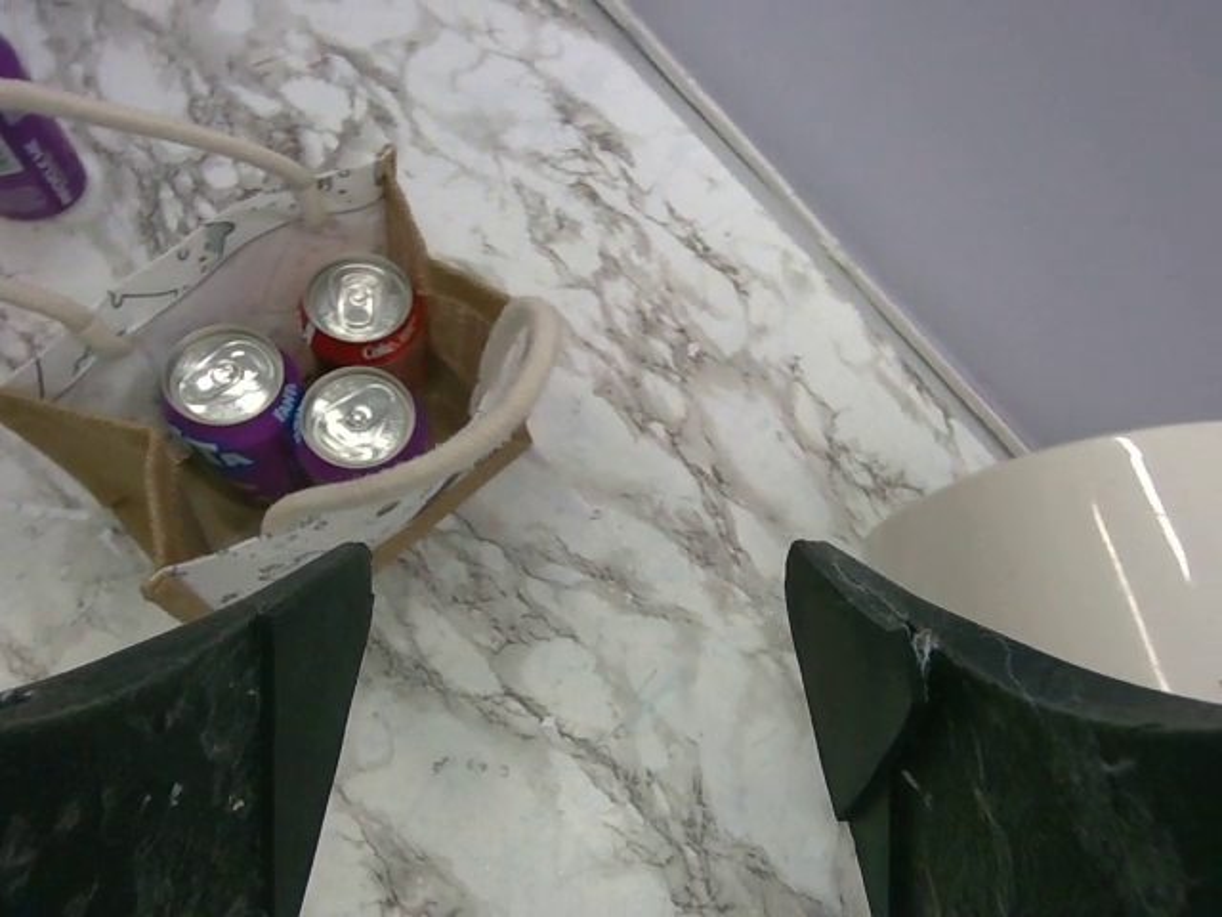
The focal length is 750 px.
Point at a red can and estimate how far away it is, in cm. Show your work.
Pixel: (363, 314)
Edge pixels: (300, 304), (424, 328)
Span in the image = sqrt((424 - 300)**2 + (328 - 304)**2) = 126 px
Physical span ~ 6.2 cm
Depth = focal length * physical span / span in the image = 750 * 6.2 / 126 = 36.9 cm
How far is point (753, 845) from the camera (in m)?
0.45
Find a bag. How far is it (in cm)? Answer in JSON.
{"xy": [79, 383], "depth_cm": 33.0}
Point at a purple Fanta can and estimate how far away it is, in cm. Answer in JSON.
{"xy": [41, 163], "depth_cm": 44.7}
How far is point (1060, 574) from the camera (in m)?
0.32
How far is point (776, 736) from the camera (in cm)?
47.3
